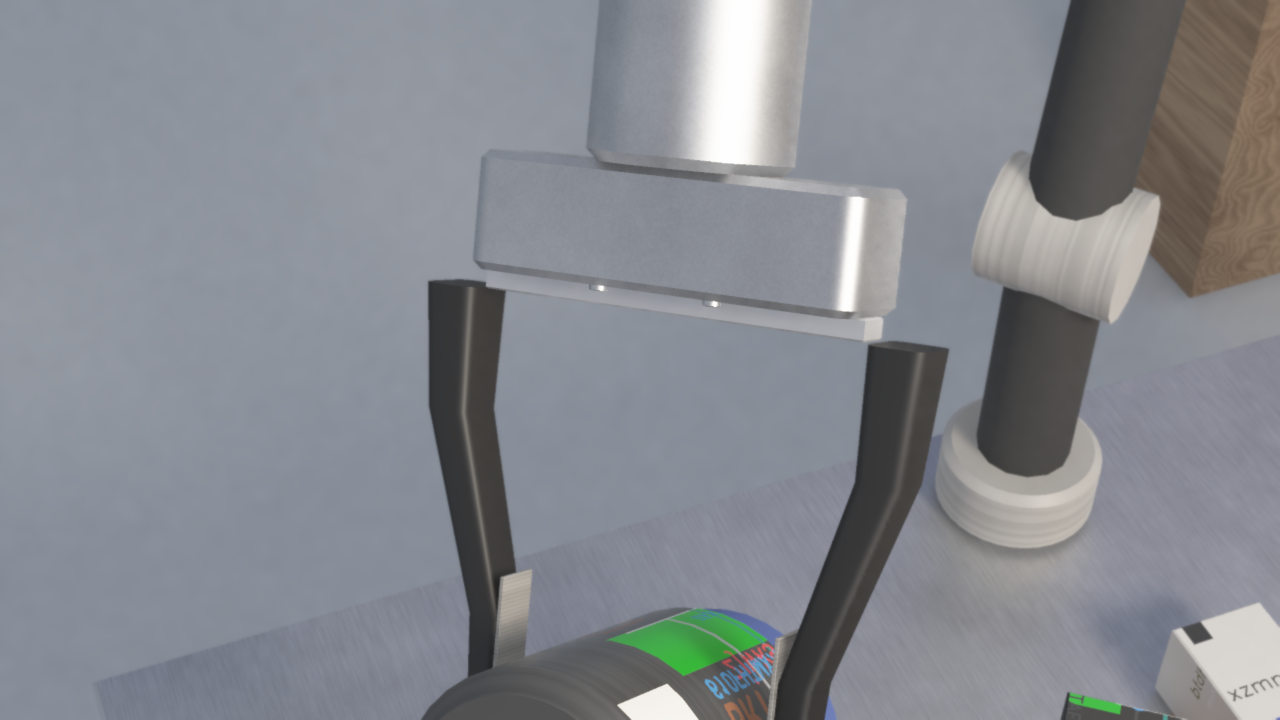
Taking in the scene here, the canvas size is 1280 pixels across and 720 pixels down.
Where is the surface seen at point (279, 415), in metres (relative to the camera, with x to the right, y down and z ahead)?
(-0.359, 0.055, 2.039)

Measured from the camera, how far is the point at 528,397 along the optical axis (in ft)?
6.770

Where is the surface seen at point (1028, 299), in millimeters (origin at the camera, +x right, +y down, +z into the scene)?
(164, -26, 864)

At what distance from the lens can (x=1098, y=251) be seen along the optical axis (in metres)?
0.828

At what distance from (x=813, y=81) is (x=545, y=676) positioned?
200.8cm

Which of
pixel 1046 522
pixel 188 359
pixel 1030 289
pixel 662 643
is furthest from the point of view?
pixel 188 359

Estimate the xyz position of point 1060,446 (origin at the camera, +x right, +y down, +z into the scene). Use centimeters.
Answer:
(18.9, 3.9, 92.3)

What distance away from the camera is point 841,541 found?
52.3 centimetres

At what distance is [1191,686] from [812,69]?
1.700 m

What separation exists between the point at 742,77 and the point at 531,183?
0.068 metres

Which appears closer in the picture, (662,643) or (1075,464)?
(662,643)

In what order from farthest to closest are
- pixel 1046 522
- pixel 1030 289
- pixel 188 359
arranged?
pixel 188 359 → pixel 1046 522 → pixel 1030 289

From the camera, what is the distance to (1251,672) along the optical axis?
84.3 cm

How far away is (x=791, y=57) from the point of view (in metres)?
0.528

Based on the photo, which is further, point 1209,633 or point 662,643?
point 1209,633

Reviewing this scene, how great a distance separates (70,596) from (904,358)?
1493 mm

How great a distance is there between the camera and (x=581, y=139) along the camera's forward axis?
7.794 feet

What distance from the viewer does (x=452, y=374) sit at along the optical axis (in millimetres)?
576

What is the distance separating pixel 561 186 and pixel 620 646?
0.406ft

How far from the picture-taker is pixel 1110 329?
2151 millimetres

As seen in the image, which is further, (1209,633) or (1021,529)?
(1021,529)

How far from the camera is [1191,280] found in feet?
7.121

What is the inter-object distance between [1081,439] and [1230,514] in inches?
3.26
